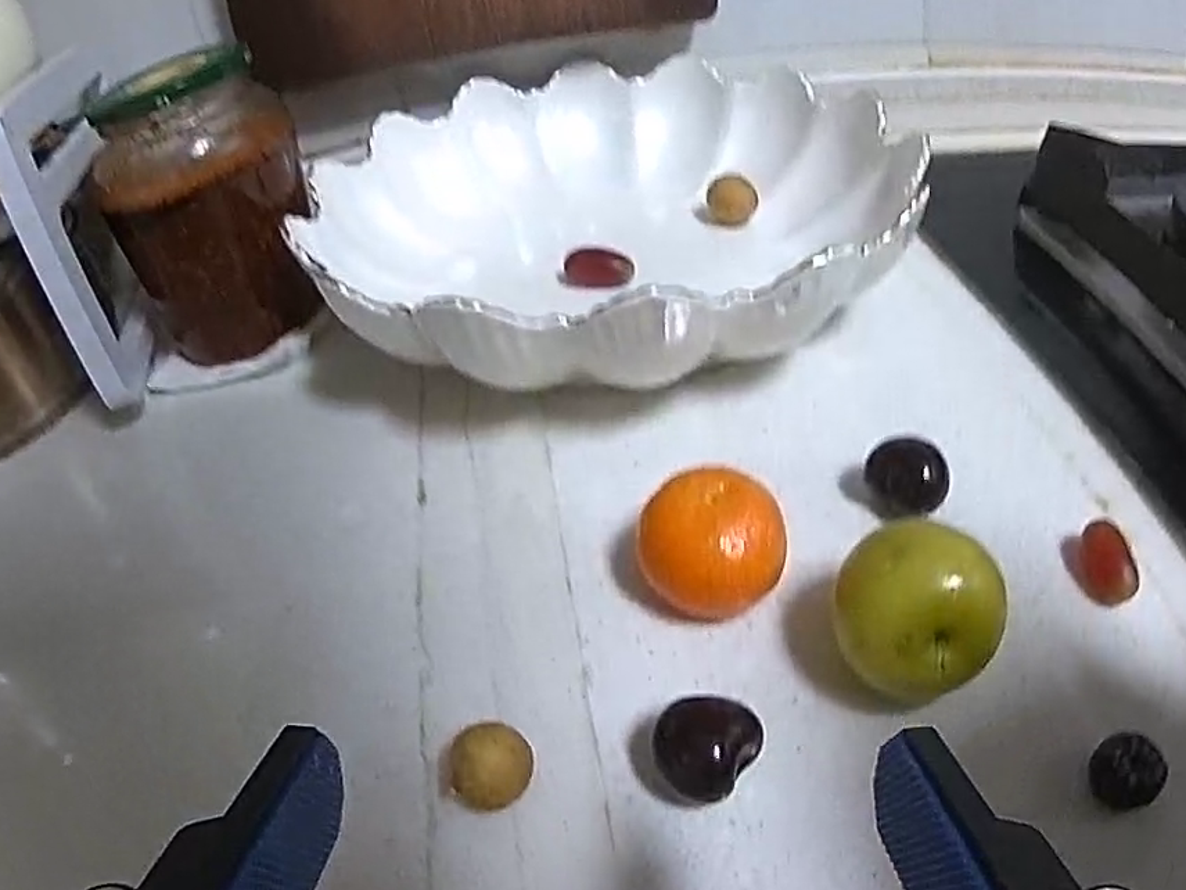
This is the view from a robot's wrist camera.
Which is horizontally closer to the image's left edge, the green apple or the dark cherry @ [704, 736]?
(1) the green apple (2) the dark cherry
2
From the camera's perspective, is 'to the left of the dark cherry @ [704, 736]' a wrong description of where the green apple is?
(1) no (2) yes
2
